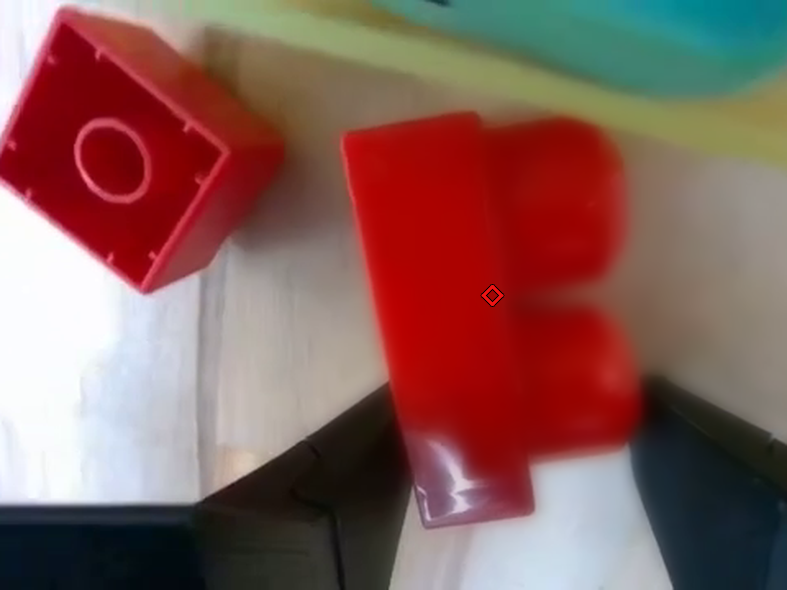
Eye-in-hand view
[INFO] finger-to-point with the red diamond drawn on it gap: 39 mm
